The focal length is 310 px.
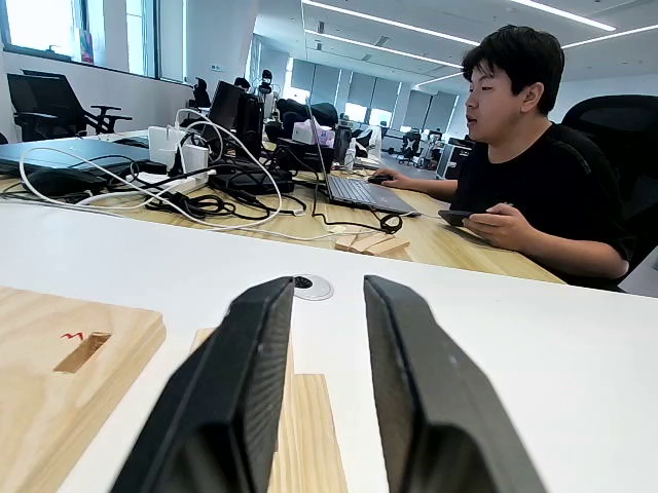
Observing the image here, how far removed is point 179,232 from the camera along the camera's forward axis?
0.435m

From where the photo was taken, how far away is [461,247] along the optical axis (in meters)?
0.661

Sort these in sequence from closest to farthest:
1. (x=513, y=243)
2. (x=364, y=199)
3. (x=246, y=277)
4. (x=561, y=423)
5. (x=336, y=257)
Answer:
(x=561, y=423) < (x=246, y=277) < (x=336, y=257) < (x=513, y=243) < (x=364, y=199)

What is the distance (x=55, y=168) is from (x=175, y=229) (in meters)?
0.236

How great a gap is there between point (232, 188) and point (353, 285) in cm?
42.1

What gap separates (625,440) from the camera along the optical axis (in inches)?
9.51

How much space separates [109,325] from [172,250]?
185 millimetres

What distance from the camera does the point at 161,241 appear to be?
0.398m

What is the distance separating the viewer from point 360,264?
1.487ft

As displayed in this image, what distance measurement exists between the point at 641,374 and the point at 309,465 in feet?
1.240

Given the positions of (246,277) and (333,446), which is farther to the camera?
(246,277)

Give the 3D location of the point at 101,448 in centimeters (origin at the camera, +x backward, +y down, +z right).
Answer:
(-16.7, 9.8, -12.2)

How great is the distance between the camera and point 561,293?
499mm

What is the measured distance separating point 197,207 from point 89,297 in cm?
27.8

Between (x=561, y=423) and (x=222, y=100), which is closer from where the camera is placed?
(x=561, y=423)

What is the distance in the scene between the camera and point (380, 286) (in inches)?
3.29

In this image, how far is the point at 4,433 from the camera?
13.8 cm

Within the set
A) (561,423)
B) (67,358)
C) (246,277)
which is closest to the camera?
(67,358)

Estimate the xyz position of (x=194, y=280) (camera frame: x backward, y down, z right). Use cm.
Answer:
(-33.2, 1.7, -14.2)

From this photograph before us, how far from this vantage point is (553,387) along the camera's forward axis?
0.937ft

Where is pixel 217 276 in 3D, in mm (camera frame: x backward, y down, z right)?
(-350, 13, -124)

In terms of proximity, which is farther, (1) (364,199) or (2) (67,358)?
(1) (364,199)

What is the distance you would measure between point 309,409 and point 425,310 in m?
0.170
